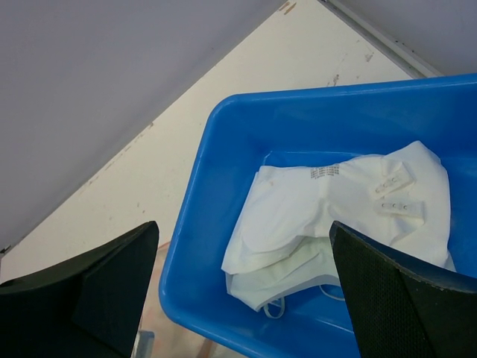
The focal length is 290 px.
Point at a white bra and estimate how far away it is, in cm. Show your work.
Position in the image: (328, 209)
Edge pixels: (227, 245), (450, 209)
Apparent size = sqrt((450 - 227)^2 + (245 - 209)^2) = 226 px
True size: about 28.6 cm
Depth = focal length * true size / apparent size = 290 * 28.6 / 226 = 36.7 cm
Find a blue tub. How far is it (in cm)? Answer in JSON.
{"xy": [216, 142], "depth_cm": 42.4}
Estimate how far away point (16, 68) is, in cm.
54.2
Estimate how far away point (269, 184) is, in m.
0.45
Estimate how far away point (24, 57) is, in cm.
53.2
